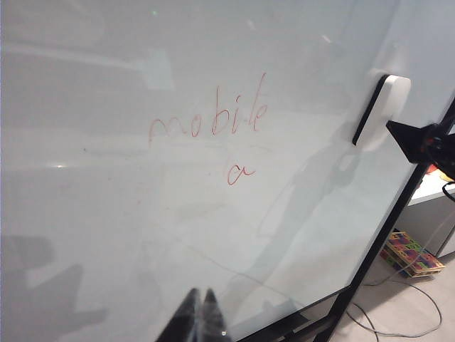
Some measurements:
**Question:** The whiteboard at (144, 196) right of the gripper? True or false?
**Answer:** false

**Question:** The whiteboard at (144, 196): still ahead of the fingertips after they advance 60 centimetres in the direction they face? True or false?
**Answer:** false

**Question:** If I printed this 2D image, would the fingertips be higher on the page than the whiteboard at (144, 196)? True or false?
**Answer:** false

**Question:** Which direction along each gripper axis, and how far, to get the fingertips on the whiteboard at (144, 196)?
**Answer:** 9.5 centimetres to the left, then 12.4 centimetres down, then 24.4 centimetres forward

